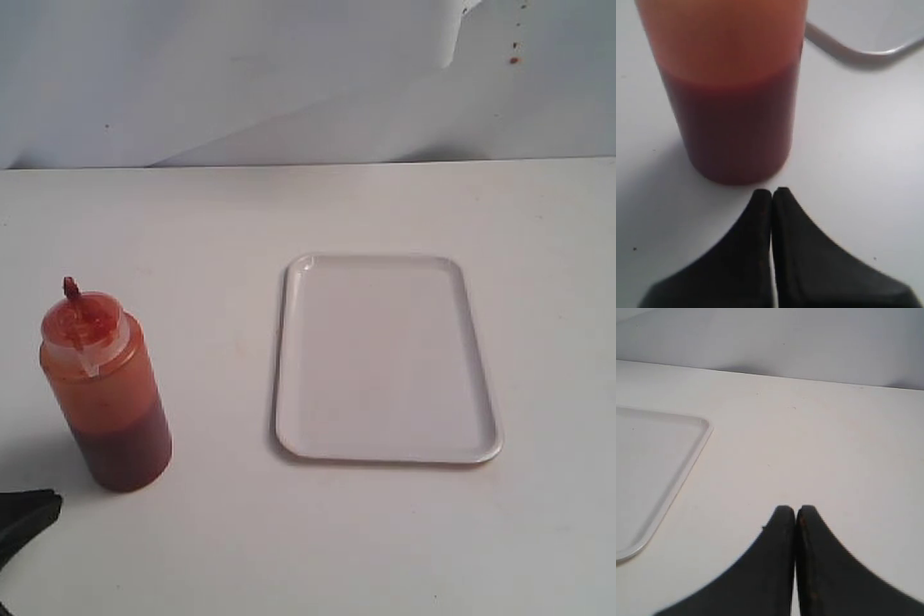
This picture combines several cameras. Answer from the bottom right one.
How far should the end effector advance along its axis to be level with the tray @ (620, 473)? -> It's 27.6 cm.
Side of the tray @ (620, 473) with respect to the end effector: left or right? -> For the tray @ (620, 473), it's left.
